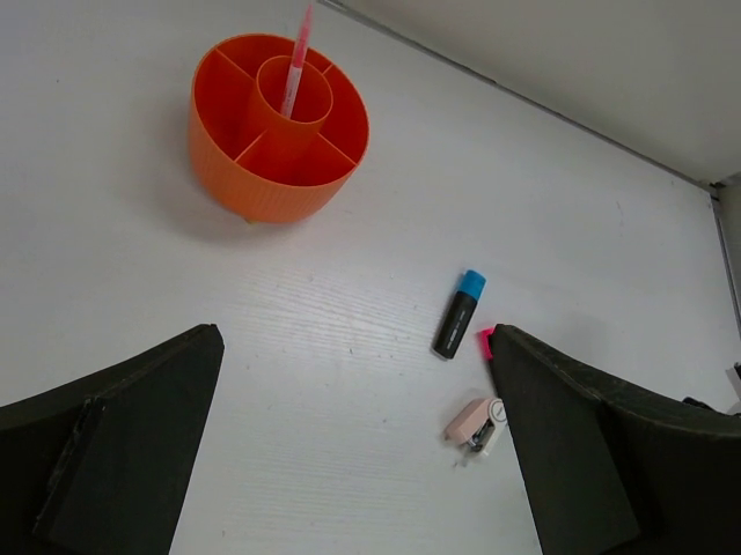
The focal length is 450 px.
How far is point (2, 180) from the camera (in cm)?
35.2
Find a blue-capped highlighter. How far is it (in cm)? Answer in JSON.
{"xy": [467, 297], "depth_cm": 49.5}
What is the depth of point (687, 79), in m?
0.640
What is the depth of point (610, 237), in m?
0.662
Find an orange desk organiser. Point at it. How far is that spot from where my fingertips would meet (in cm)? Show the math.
Where the fingertips would meet: at (355, 333), depth ≈ 14.9 cm
Orange desk organiser: at (271, 167), depth ≈ 39.6 cm
Forward = object depth − fingertip depth = 39.6 − 14.9 = 24.7 cm
Right of the fingertips ≈ -8.4 cm
Down from the fingertips ≈ -11.9 cm
Distance = √(forward² + right² + down²) = √(24.7² + (-8.4)² + (-11.9)²) = 28.7 cm
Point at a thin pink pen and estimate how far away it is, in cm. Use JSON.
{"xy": [302, 43], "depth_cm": 34.9}
